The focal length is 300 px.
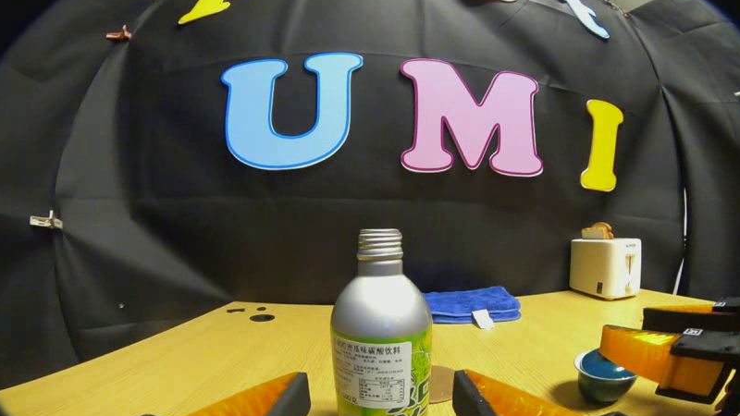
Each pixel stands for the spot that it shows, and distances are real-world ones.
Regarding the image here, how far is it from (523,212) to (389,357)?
25.01 inches

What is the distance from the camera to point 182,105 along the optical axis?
1.906 feet

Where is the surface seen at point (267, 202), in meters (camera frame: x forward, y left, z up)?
(0.614, 0.221, 0.016)

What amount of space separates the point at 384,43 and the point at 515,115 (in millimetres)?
362

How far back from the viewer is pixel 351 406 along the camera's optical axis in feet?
0.492

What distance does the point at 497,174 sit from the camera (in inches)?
25.37

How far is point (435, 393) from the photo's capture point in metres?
0.259

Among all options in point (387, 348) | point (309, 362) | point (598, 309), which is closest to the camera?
point (387, 348)

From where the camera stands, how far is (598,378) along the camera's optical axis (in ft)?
0.540

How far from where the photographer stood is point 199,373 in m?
0.290

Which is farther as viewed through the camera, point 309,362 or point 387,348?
point 309,362

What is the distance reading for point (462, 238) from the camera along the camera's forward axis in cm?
65.3

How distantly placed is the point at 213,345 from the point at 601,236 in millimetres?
968

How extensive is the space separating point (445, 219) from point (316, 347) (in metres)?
0.408

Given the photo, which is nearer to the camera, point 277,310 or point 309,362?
point 309,362

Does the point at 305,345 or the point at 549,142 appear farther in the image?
the point at 549,142

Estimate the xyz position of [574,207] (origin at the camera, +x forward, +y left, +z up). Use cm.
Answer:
(66.6, -55.4, 1.8)

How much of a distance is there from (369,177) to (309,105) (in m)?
0.223

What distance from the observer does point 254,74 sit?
0.585 metres

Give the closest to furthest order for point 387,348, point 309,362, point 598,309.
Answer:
point 387,348, point 309,362, point 598,309

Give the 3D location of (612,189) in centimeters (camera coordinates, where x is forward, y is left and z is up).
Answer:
(67.4, -72.9, 8.9)

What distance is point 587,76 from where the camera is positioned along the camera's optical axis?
0.615 m

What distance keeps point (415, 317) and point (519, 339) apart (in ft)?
1.232
